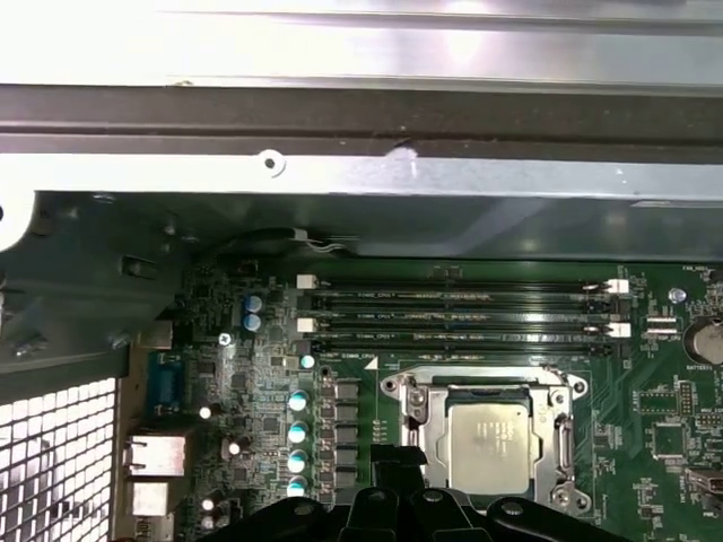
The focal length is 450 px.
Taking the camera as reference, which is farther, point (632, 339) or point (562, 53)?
point (562, 53)

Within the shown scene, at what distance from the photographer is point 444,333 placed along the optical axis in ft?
0.728

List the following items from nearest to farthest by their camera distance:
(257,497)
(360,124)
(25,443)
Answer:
1. (360,124)
2. (25,443)
3. (257,497)

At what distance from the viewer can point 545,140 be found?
0.255 ft

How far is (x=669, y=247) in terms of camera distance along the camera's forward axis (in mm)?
187

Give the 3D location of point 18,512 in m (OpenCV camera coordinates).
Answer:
(-0.102, 0.070, 0.132)

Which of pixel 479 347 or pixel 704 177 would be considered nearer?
pixel 704 177

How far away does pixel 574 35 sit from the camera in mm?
258

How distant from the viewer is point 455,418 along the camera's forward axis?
212 millimetres

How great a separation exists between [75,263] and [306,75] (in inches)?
7.32

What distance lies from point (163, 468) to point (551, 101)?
196 millimetres

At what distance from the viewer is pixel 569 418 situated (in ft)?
0.704

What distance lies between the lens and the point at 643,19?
25.8 cm

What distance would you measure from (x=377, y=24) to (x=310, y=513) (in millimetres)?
255

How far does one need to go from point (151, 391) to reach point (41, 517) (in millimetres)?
70

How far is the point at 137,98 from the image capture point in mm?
77

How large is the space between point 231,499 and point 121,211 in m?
0.149

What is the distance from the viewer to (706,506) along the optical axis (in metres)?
0.217

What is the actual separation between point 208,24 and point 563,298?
0.811ft

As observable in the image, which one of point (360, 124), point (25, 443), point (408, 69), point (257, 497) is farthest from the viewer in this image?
point (408, 69)

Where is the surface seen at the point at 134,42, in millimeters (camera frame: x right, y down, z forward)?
(-130, -134, 253)

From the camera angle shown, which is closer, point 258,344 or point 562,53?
point 258,344

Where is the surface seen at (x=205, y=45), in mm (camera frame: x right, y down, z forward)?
(-90, -133, 254)
